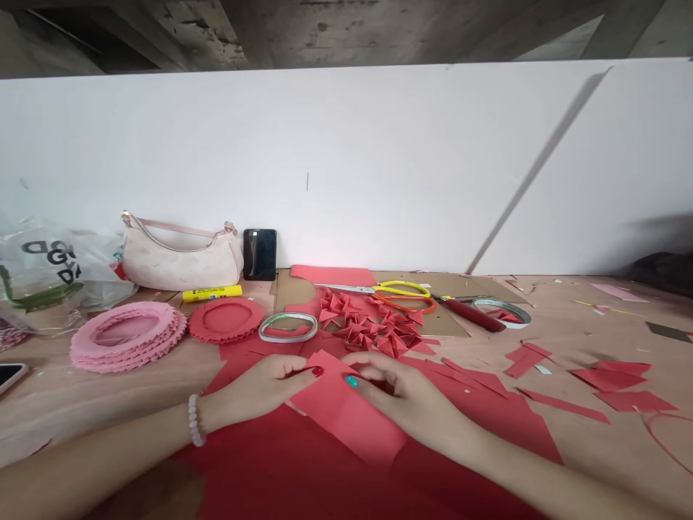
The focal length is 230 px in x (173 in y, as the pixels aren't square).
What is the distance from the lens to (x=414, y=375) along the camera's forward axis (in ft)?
0.790

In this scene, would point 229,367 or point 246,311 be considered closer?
point 229,367

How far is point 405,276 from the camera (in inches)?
24.05

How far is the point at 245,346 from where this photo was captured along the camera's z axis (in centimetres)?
32.1

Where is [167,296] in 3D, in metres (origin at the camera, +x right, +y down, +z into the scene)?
(-0.370, 0.103, 0.399)

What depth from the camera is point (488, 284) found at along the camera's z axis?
0.645m

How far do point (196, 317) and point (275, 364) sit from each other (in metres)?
0.211

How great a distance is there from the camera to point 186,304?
391 millimetres

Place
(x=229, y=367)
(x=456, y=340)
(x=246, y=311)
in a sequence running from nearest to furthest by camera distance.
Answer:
(x=229, y=367) < (x=246, y=311) < (x=456, y=340)

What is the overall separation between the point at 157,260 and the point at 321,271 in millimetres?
362

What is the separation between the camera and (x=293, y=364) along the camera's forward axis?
250mm

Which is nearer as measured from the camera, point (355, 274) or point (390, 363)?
point (390, 363)

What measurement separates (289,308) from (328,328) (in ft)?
0.286

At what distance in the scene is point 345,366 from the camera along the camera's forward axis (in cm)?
26.3

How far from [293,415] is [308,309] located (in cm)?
21.0

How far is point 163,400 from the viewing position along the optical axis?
0.733 feet

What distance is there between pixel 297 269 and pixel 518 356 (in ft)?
1.370

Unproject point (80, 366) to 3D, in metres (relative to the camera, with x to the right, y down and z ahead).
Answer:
(-0.346, 0.191, 0.222)

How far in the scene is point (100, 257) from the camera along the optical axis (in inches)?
12.44

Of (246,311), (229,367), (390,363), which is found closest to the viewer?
(390,363)

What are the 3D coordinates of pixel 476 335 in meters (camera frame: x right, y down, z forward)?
(0.202, 0.165, 0.444)

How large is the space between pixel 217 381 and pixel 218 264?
26.4 cm
